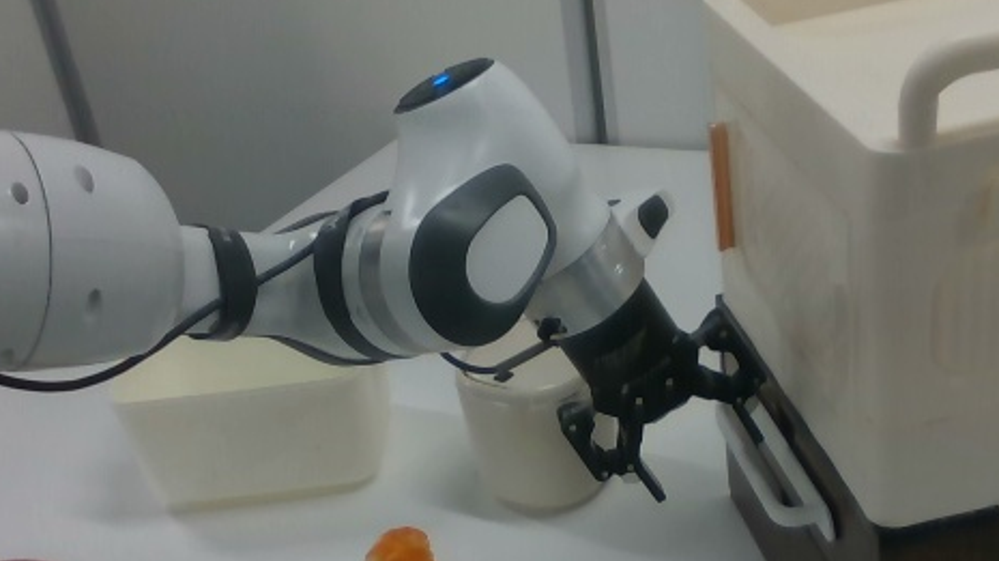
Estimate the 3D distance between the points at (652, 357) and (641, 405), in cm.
4.8
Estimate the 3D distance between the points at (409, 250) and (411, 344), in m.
0.065
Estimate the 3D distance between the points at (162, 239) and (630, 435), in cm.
40.6
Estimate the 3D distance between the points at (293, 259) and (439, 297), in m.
0.120
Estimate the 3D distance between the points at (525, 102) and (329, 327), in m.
0.181
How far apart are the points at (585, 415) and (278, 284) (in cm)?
24.3
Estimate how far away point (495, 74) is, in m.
0.772
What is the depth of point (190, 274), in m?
0.734
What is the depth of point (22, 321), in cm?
56.3
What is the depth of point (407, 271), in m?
0.731
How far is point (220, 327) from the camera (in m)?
0.761
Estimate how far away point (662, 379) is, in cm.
90.3
